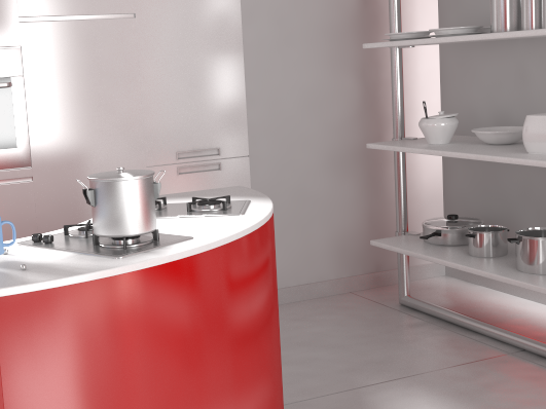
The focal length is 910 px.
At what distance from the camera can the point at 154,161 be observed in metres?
4.78

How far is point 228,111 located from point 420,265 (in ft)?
5.19

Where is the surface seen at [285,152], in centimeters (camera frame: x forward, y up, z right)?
(513, 29, 7)

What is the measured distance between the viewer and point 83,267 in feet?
7.53

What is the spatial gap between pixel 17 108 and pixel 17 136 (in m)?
0.14

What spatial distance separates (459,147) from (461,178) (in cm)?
74

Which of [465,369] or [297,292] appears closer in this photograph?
[465,369]

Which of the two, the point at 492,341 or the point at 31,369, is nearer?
the point at 31,369

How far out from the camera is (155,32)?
15.4ft

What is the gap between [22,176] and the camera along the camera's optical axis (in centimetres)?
447

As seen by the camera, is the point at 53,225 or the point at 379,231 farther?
the point at 379,231

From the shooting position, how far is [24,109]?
444 cm

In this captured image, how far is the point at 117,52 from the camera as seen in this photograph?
462 centimetres

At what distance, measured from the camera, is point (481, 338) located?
4431mm

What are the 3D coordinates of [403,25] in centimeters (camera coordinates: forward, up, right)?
(538, 105, 76)

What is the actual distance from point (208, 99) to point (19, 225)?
3.94ft

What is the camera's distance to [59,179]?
4560mm

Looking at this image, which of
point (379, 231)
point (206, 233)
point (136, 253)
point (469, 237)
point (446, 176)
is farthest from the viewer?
point (379, 231)

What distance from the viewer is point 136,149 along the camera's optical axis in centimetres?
473

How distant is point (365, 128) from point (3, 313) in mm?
3505

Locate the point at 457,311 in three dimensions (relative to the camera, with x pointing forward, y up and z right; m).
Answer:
(4.68, -0.54, 0.93)

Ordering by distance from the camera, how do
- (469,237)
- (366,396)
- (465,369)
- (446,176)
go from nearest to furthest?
(366,396)
(465,369)
(469,237)
(446,176)

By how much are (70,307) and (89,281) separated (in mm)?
80
